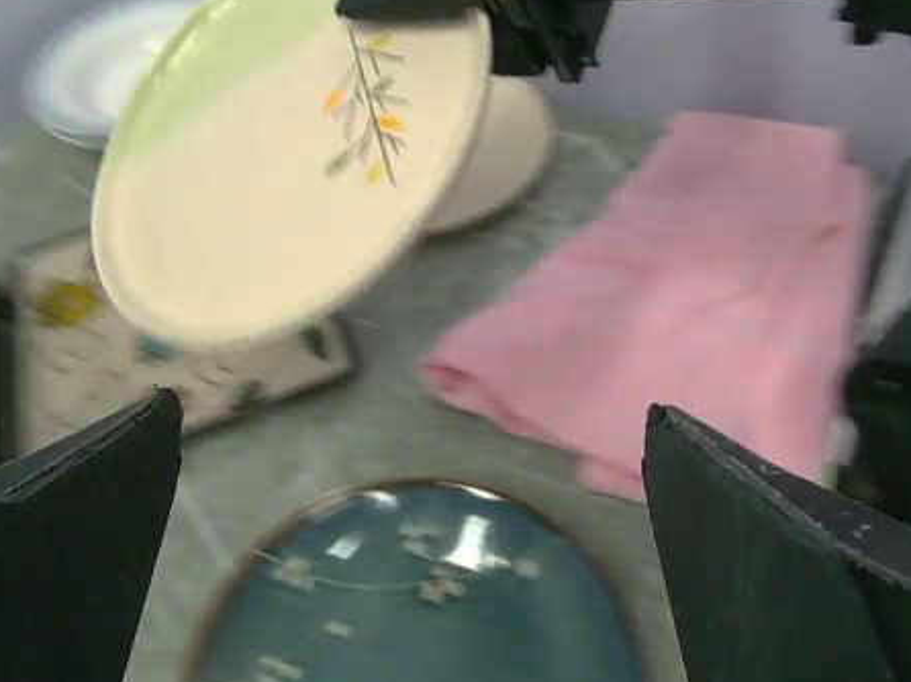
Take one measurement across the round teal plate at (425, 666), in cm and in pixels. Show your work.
Actual size ≈ 20.7 cm
Opposite edges: (195, 645), (634, 645)
Size in pixels = 634 - 195 = 439 px
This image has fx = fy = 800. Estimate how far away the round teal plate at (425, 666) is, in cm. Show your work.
Depth = focal length × actual size / size in pixels = 800 × 20.7 / 439 = 37.7 cm
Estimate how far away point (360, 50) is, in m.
0.335
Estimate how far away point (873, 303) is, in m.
0.498
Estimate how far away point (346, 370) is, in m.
0.497
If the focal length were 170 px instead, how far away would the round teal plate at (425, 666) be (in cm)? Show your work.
Depth = focal length × actual size / size in pixels = 170 × 20.7 / 439 = 8.0 cm
